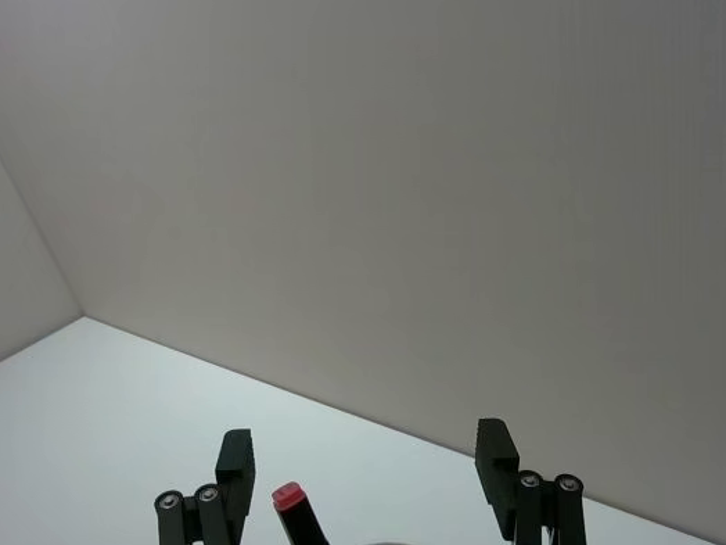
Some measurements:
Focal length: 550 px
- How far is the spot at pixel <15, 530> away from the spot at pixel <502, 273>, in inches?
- Around 20 inches.
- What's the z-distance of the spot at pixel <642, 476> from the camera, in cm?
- Depth: 34 centimetres.
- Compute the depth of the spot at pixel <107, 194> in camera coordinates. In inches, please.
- Maybe 25 inches.
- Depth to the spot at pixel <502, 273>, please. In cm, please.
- Approximately 34 centimetres.
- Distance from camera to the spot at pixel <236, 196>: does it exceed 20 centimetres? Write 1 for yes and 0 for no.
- 1
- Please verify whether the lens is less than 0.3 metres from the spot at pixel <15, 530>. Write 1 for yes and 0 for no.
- 0
